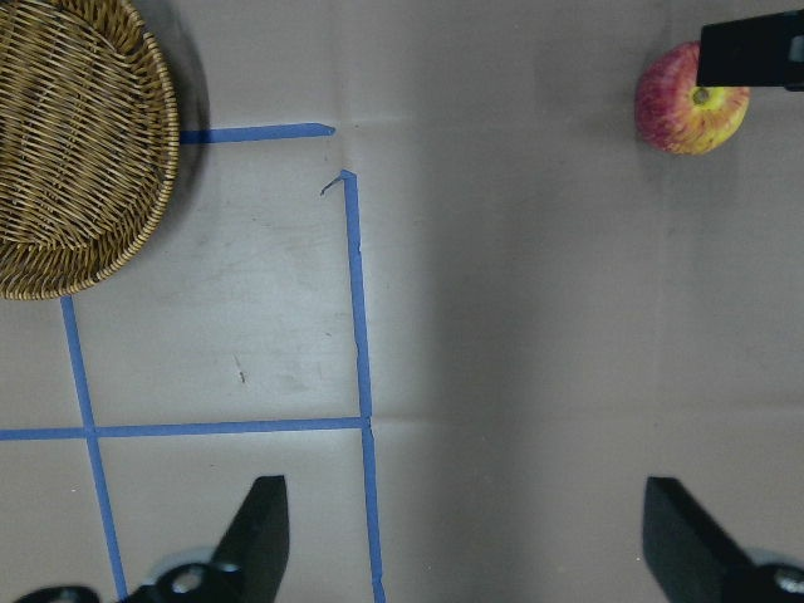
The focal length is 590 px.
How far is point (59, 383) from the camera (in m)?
0.481
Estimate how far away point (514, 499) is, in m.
0.494
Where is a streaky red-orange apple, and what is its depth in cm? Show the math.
Pixel: (685, 118)
Edge pixels: (647, 69), (725, 139)
Size in the image = √((725 − 647)² + (139 − 69)²) = 105 px
Physical size ≈ 6.6 cm
Distance = focal length × physical size ÷ size in the image = 590 × 6.6 ÷ 105 = 37.1 cm
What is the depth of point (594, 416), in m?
0.475
